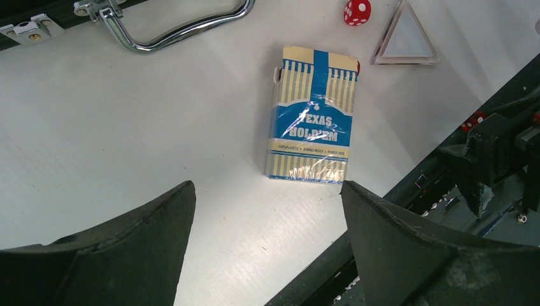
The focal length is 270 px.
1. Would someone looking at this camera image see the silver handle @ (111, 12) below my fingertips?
no
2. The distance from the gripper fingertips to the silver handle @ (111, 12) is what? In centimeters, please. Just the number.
15.7
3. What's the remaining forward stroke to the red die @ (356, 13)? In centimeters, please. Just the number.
15.9
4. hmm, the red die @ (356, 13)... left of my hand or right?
right
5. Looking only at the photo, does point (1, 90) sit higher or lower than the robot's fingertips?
higher
